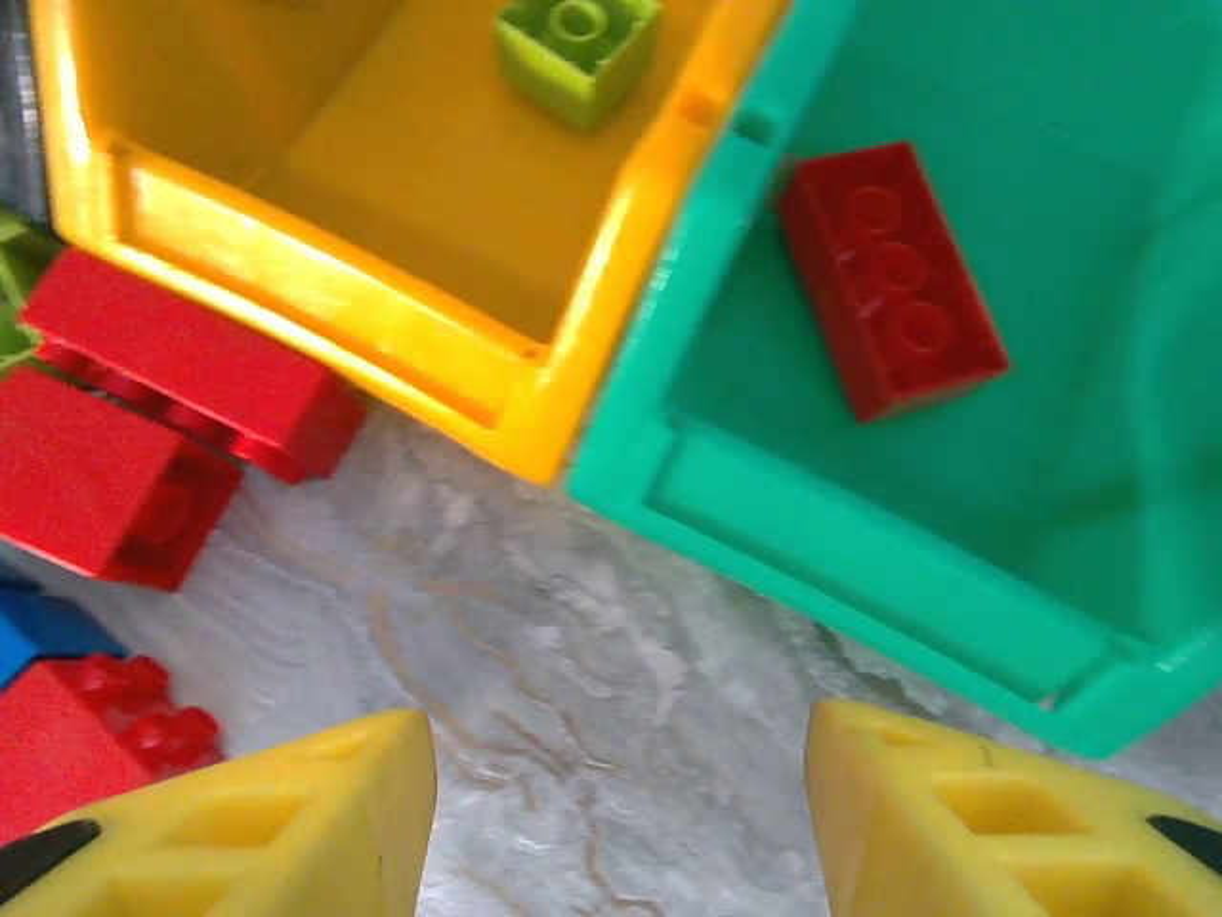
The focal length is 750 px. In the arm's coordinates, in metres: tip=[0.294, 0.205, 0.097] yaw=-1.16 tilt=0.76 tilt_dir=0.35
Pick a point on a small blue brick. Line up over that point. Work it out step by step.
Small blue brick: pixel (41, 625)
Where the gripper would land: (601, 724)
Offset right in the picture ≈ -0.111 m
Offset up in the picture ≈ 0.020 m
Picture right, in the arm's axes = (cos(yaw), sin(yaw)) = (cos(-1.16), sin(-1.16)) = (0.399, -0.917)
Picture up, in the arm's axes = (-sin(yaw), cos(yaw)) = (0.917, 0.399)
Move = offset right · picture right + offset up · picture up = -0.111 · (0.399, -0.917) + 0.020 · (0.917, 0.399) = (-0.026, 0.110) m
Goal = tip + move = (0.294, 0.205) + (-0.026, 0.110) = (0.268, 0.315) m
Distance to move = √((-0.026)² + 0.110²) = 0.113 m
Lined up to begin with (within 0.02 m)? 0.113 ≥ 0.02, so no
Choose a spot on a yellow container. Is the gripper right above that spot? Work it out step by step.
Yellow container: pixel (329, 170)
Where the gripper would land: (601, 724)
Offset right in the picture ≈ -0.071 m
Offset up in the picture ≈ 0.139 m
Picture right, in the arm's axes = (cos(yaw), sin(yaw)) = (cos(-1.16), sin(-1.16)) = (0.399, -0.917)
Picture up, in the arm's axes = (-sin(yaw), cos(yaw)) = (0.917, 0.399)
Move = offset right · picture right + offset up · picture up = -0.071 · (0.399, -0.917) + 0.139 · (0.917, 0.399) = (0.099, 0.121) m
Goal = tip + move = (0.294, 0.205) + (0.099, 0.121) = (0.393, 0.326) m
Distance to move = √(0.099² + 0.121²) = 0.156 m
Lined up (within 0.02 m)? 0.156 ≥ 0.02, so no
